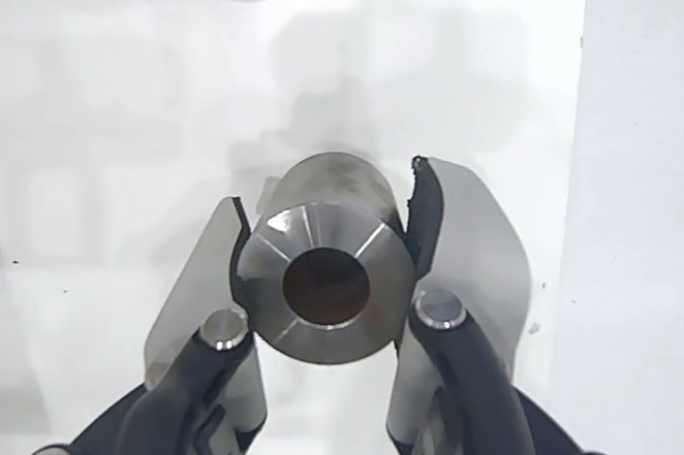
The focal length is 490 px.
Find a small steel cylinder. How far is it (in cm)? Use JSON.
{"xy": [328, 287], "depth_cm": 10.1}
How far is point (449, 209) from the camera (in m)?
0.097
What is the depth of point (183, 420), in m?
0.073
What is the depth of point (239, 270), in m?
0.100
